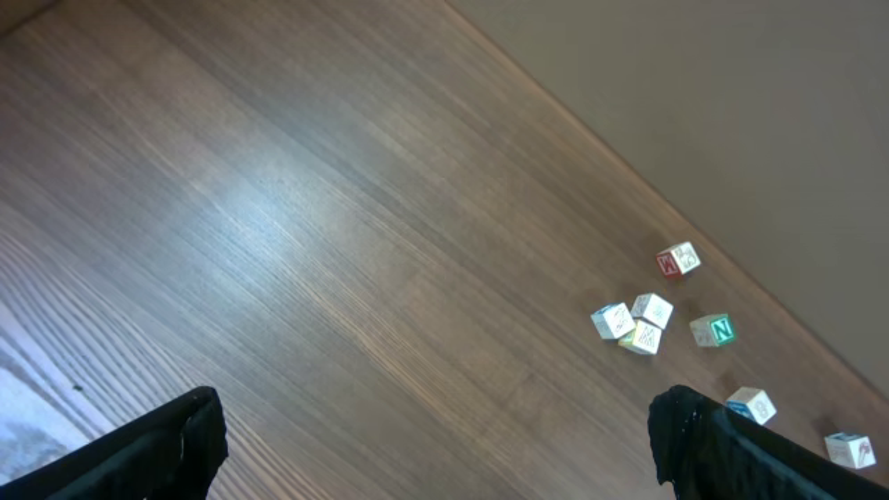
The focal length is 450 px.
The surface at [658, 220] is 0 millimetres above the table.
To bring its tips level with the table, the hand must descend 378 millimetres.
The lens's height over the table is 477 millimetres.
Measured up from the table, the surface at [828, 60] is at 222 millimetres.
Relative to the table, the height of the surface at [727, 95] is 146 millimetres.
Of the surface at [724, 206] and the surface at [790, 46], the surface at [790, 46] is higher.
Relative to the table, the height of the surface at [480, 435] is 0 millimetres.
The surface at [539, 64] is 21 millimetres above the table.
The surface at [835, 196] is 144 millimetres above the table.
